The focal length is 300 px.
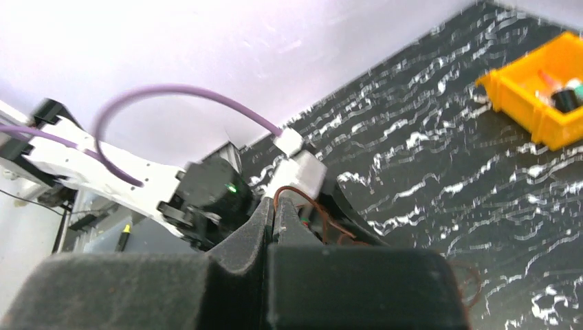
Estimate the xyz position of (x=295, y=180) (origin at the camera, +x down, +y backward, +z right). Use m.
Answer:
(0.010, -0.249, 0.003)

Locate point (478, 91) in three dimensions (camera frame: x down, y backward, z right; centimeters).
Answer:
(-14.4, -55.9, 35.3)

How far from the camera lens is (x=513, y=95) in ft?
1.499

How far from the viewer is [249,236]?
3.61 inches

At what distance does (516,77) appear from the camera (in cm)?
51.4

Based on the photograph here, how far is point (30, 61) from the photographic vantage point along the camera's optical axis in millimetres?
558

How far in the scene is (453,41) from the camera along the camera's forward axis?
662 millimetres

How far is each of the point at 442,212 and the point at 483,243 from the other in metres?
0.071

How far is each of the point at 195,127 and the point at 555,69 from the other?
2.416 ft

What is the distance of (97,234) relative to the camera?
88.3cm

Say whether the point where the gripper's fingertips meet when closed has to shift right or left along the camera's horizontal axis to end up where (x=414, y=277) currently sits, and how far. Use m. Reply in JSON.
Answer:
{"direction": "right", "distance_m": 0.021}

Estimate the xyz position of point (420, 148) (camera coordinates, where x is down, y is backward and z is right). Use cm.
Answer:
(-3.7, -54.7, 23.6)

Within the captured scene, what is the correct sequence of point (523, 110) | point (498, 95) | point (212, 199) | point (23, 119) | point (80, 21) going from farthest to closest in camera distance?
point (23, 119) → point (80, 21) → point (498, 95) → point (523, 110) → point (212, 199)

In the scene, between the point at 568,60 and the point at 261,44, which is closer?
the point at 568,60

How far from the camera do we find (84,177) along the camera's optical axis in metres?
0.360

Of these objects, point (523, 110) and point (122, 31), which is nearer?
point (523, 110)

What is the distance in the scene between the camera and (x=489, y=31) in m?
0.630

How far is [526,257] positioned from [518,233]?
0.033 meters

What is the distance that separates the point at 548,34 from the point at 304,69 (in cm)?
48.8

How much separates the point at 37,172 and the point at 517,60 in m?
0.802

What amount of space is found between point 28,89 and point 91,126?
5.01 inches

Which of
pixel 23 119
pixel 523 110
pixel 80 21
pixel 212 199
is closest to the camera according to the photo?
pixel 212 199

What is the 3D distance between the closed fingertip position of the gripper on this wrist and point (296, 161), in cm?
11.9

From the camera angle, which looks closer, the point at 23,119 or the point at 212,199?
the point at 212,199

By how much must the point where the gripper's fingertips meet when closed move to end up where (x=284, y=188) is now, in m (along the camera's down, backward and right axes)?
(0.000, -0.103, 0.002)

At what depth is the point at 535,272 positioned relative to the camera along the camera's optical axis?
14.66 inches

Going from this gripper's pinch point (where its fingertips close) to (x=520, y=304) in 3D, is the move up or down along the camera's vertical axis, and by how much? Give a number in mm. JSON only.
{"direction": "down", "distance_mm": 150}
